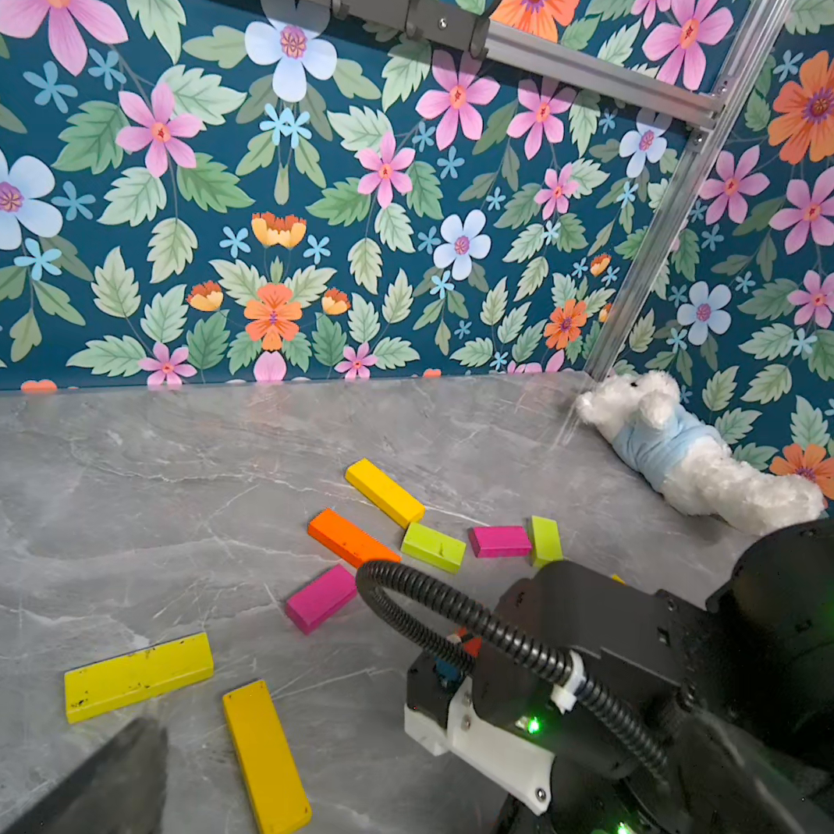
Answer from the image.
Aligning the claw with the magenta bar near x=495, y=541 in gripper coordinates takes 64 millimetres to the right and 237 millimetres down.
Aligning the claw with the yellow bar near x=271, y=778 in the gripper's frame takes 100 millimetres to the left and 233 millimetres down.
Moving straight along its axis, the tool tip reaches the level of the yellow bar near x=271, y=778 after 141 millimetres.
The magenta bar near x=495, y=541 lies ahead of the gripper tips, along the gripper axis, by 374 millimetres.
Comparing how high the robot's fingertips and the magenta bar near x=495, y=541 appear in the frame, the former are lower.
